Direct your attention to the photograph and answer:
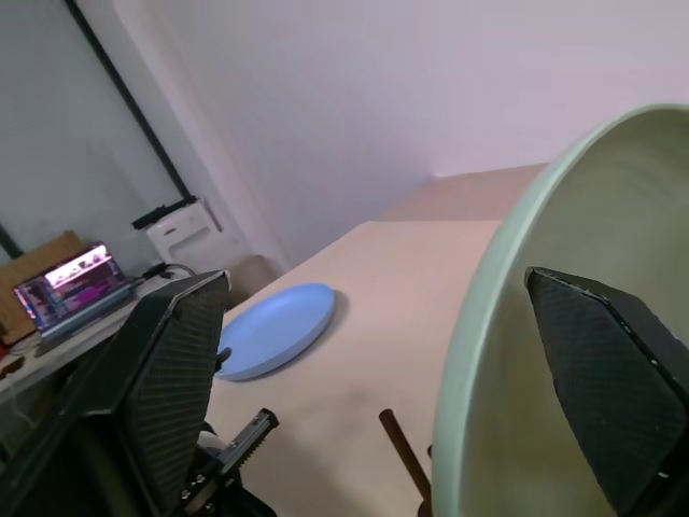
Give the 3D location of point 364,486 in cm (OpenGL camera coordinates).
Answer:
(1.8, -15.7, -29.1)

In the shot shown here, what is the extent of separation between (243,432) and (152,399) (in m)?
0.212

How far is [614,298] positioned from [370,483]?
0.263m

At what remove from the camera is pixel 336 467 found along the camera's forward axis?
12.51 inches

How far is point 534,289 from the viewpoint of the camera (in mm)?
92

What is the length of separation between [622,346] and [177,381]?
0.074m

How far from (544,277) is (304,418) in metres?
0.339

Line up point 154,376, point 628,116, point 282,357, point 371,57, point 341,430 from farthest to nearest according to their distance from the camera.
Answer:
point 371,57 → point 282,357 → point 341,430 → point 628,116 → point 154,376

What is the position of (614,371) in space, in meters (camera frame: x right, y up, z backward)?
(0.046, -0.019, -0.071)

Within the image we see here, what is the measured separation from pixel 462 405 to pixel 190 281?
61 millimetres

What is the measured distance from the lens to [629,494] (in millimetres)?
68

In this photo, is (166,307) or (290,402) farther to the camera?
(290,402)

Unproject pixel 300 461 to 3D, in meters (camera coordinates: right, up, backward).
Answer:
(-0.030, -0.164, -0.340)

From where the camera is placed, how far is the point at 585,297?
78 mm

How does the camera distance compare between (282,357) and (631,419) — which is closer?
(631,419)

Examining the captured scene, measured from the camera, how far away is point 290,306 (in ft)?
2.088

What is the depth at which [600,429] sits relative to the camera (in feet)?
0.245

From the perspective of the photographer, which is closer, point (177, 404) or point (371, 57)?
point (177, 404)

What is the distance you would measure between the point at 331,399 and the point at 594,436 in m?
0.339

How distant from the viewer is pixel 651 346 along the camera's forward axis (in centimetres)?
6.4

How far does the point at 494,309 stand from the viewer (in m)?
0.089

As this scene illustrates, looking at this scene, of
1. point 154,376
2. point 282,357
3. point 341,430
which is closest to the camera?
point 154,376

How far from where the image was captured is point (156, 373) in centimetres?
6.4
